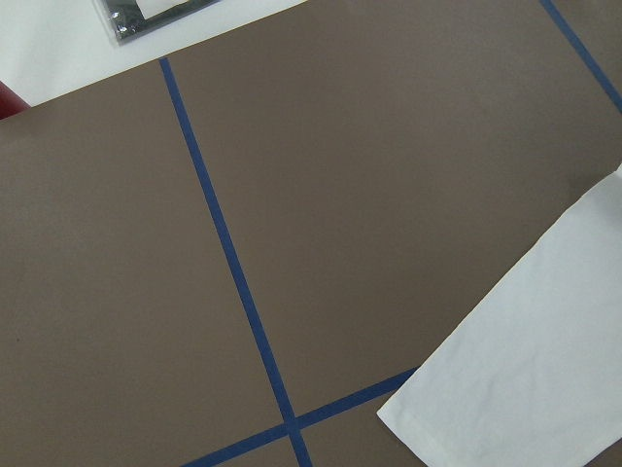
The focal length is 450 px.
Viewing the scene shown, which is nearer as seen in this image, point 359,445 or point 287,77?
point 359,445

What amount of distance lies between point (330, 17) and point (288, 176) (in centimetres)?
19.1

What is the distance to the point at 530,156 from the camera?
0.426 m

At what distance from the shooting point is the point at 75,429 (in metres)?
0.385

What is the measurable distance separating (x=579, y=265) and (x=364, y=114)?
240 mm

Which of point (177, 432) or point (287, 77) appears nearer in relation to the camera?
point (177, 432)

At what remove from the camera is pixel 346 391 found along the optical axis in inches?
14.86

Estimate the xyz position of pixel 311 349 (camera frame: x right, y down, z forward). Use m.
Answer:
(0.000, 0.098, 0.390)

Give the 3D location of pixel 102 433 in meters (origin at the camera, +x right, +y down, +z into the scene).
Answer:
(-0.177, 0.167, 0.382)

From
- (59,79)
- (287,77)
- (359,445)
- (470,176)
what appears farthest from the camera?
(59,79)

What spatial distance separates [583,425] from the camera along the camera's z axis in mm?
355

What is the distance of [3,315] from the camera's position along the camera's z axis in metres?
0.419

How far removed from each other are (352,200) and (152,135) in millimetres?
217

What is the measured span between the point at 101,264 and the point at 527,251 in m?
0.390

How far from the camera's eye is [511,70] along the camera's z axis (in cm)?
45.5

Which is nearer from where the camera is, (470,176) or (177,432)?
(177,432)

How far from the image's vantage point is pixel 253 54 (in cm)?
48.4

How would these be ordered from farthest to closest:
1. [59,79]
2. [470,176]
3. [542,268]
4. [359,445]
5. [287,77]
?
[59,79] → [287,77] → [470,176] → [542,268] → [359,445]

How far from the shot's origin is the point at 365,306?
39.7cm

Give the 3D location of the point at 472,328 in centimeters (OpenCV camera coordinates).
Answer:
(13.7, 7.8, 38.4)

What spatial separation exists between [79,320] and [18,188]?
6.24 inches

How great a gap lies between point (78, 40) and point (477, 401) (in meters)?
0.661

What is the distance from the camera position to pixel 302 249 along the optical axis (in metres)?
0.417
